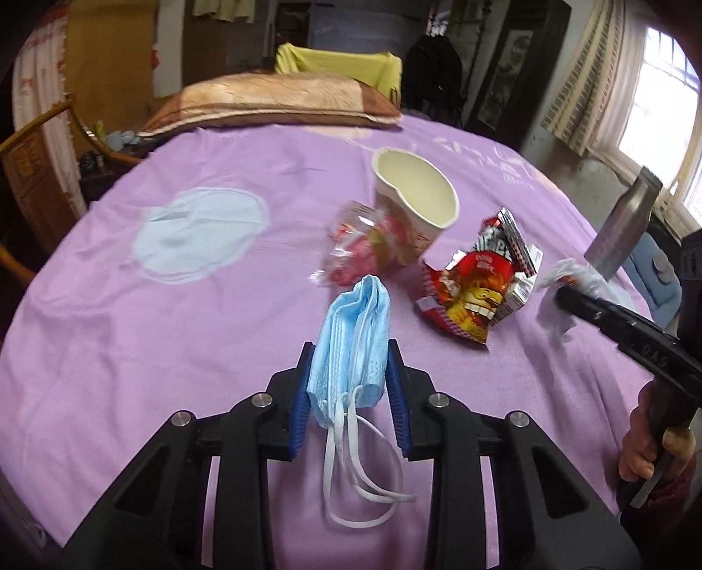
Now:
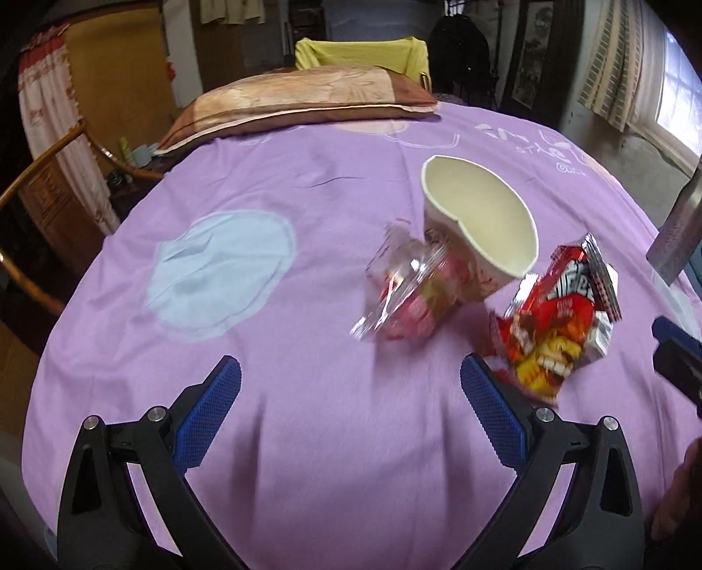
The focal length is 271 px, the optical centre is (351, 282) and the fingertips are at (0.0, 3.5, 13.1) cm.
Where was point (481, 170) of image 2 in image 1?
[423, 162]
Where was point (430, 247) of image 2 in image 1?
[376, 211]
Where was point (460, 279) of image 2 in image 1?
[398, 236]
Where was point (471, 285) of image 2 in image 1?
[408, 244]
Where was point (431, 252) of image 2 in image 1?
[376, 213]
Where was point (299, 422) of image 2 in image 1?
[265, 345]
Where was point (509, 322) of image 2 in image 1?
[438, 273]
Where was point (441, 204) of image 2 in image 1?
[385, 178]
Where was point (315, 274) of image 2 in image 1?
[283, 237]
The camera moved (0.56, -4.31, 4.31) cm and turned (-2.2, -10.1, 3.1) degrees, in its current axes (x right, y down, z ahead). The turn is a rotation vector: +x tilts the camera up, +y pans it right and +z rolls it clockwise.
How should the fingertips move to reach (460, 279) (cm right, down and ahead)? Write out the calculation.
In image 1: (398, 236)
Lens distortion: small
Without the rotation = (398, 236) rotated by (2.2, 10.1, -3.1) degrees = (447, 219)
Disparity in y = 219 - 279 = -60 px
Pixels from centre = 219 - 282 = -63 px
Depth = (focal length × move down - pixels from centre × move ahead) / disparity = (271 × (-4.31) - (-63) × 4.31) / (-60) = (-1168.01 - (-271.53)) / (-60) = -896.48 / (-60) = 14.9 cm
Right of the camera ≈ 6.3 cm
Down from the camera ≈ -0.1 cm
From the fingertips = (right, down, depth) - fingertips = (6.3, -0.1, 14.9) - (0.0, 3.5, 13.1) = (6.3, -3.6, 1.8) cm
Between the fingers? no
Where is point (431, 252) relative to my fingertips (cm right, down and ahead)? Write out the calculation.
In image 1: (376, 213)
Lens distortion: small
Without the rotation = (376, 213) rotated by (2.2, 10.1, -3.1) degrees = (422, 197)
Disparity in y = 197 - 252 = -55 px
Pixels from centre = 197 - 282 = -85 px
Depth = (focal length × move down - pixels from centre × move ahead) / disparity = (271 × (-4.31) - (-85) × 4.31) / (-55) = (-1168.01 - (-366.35)) / (-55) = -801.66 / (-55) = 14.6 cm
Right of the camera = (x - centre x) × depth / focal length = (431 - 351) × 14.6 / 271 = 4.3 cm
Down from the camera = (y - centre y) × depth / focal length = (252 - 282) × 14.6 / 271 = -1.6 cm
From the fingertips = (right, down, depth) - fingertips = (4.3, -1.6, 14.6) - (0.0, 3.5, 13.1) = (4.3, -5.1, 1.5) cm
Between the fingers? no
